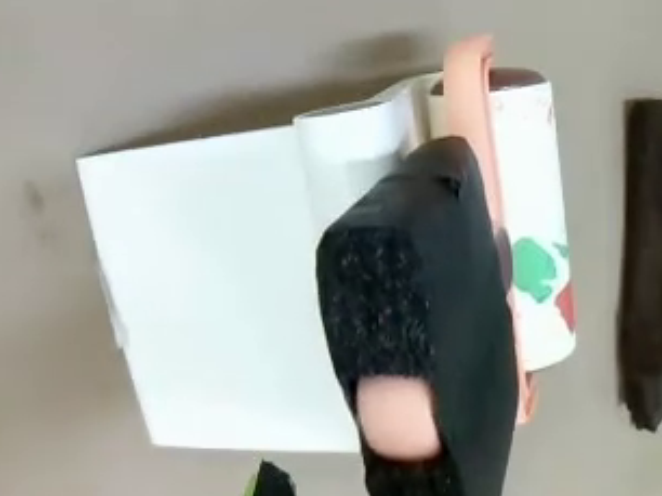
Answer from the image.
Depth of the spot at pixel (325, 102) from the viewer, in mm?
284 millimeters
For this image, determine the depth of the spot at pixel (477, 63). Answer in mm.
234 millimeters
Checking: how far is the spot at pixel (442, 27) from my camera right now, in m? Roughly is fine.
0.30 meters
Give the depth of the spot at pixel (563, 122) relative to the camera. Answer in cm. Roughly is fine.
33 centimeters
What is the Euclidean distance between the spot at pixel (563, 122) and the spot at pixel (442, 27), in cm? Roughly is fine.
7 centimeters
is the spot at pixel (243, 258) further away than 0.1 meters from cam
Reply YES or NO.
YES
